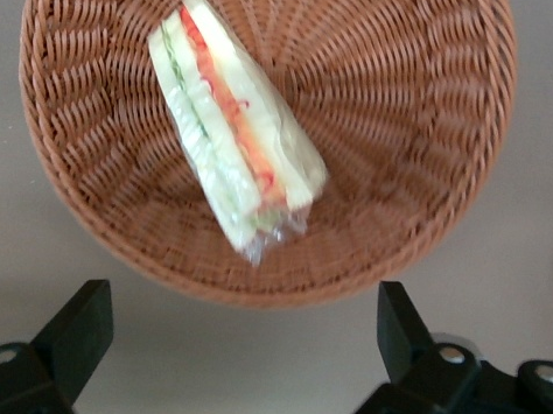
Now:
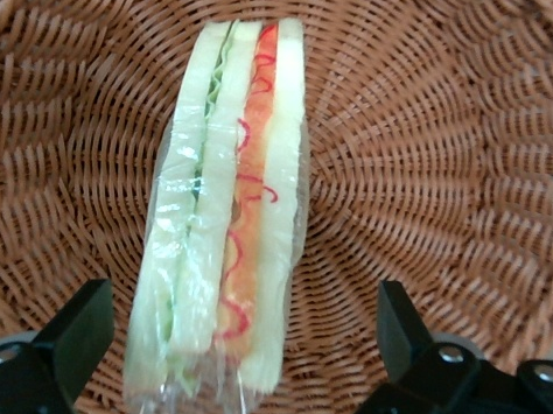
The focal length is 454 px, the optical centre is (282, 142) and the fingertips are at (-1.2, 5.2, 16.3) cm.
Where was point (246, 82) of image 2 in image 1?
[191, 53]
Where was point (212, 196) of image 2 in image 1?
[214, 128]
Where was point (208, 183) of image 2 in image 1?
[205, 123]
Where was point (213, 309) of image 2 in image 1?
[249, 184]
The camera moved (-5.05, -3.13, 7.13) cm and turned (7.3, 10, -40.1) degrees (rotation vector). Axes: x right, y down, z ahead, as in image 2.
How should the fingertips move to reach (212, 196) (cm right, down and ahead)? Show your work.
Same point in image 1: (214, 128)
Lens distortion: small
Corrected for the turn = (214, 128) rotated by (-7.3, -10, 40.1) degrees = (143, 112)
Shift in y = 112 - 196 = -84 px
Pixels from centre = 112 - 142 = -30 px
Depth = (focal length * move down - pixels from centre * move ahead) / shift = (454 * (-3.13) - (-30) * 7.13) / (-84) = (-1421.02 - (-213.9)) / (-84) = -1207.12 / (-84) = 14.4 cm
Right of the camera = (x - centre x) * depth / focal length = (212 - 282) * 14.4 / 454 = -2.2 cm
Down from the camera = (y - centre y) * depth / focal length = (196 - 142) * 14.4 / 454 = 1.7 cm
From the fingertips = (right, down, depth) - fingertips = (-2.2, 1.7, 14.4) - (-1.2, 5.2, 16.3) = (-1.0, -3.5, -1.9) cm
Between the fingers? no
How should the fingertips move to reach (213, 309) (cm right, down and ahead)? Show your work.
Same point in image 1: (249, 184)
Lens distortion: small
Corrected for the turn = (249, 184) rotated by (-7.3, -10, 40.1) degrees = (132, 181)
Shift in y = 181 - 309 = -128 px
Pixels from centre = 181 - 142 = 39 px
Depth = (focal length * move down - pixels from centre * move ahead) / shift = (454 * (-3.13) - 39 * 7.13) / (-128) = (-1421.02 - 278.07) / (-128) = -1699.09 / (-128) = 13.3 cm
Right of the camera = (x - centre x) * depth / focal length = (213 - 282) * 13.3 / 454 = -2.0 cm
Down from the camera = (y - centre y) * depth / focal length = (309 - 142) * 13.3 / 454 = 4.9 cm
From the fingertips = (right, down, depth) - fingertips = (-2.0, 4.9, 13.3) - (-1.2, 5.2, 16.3) = (-0.8, -0.3, -3.0) cm
Between the fingers? maybe
